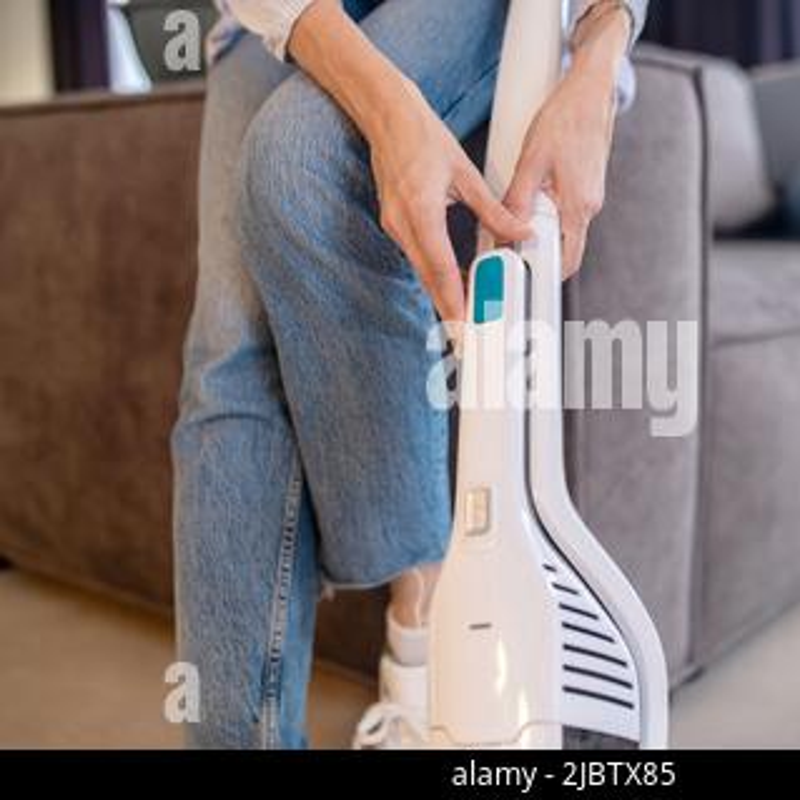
[request] distance camera the gray sofa at (771,374)
A rough figure will do.
[reply] Close to 7 ft.
[request] What's the camera's distance to the denim jeans leg at (239,465)? A rough figure will do.
[reply] Looks like 5 ft.
